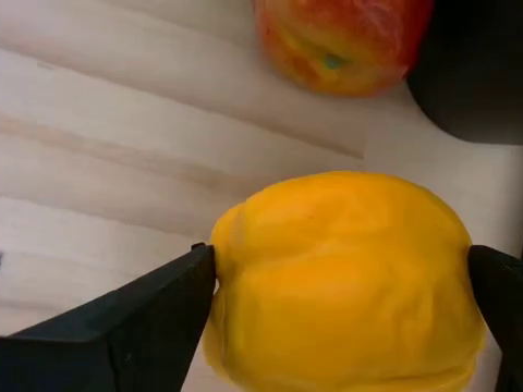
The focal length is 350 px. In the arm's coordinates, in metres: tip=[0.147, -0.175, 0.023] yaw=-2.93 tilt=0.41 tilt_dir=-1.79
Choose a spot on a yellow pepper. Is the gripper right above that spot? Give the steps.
Yellow pepper: at (342, 283)
Where the gripper would land: (348, 257)
Error right in the picture ≈ -0.007 m
Error up in the picture ≈ -0.003 m
Picture right, in the arm's axes = (cos(yaw), sin(yaw)) = (cos(-2.93), sin(-2.93)) = (-0.978, -0.210)
Picture up, in the arm's axes = (-sin(yaw), cos(yaw)) = (0.210, -0.978)
Move = error right × picture right + error up × picture up = -0.007 × (-0.978, -0.210) + (-0.003) × (0.210, -0.978) = (0.006, 0.004) m
New position = tip + move = (0.147, -0.175) + (0.006, 0.004) = (0.153, -0.171) m
Distance to move = √(0.006² + 0.004²) = 0.007 m
Lined up (within 0.02 m)? 0.007 < 0.02, so yes
